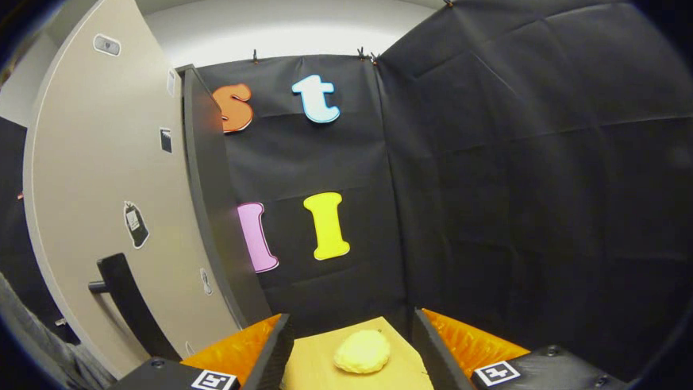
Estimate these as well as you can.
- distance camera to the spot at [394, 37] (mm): 1172
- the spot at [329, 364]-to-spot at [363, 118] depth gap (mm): 452
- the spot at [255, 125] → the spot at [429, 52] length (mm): 728
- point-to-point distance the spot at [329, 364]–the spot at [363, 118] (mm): 1050
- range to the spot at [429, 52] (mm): 756
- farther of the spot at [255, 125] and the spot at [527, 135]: spot at [255, 125]
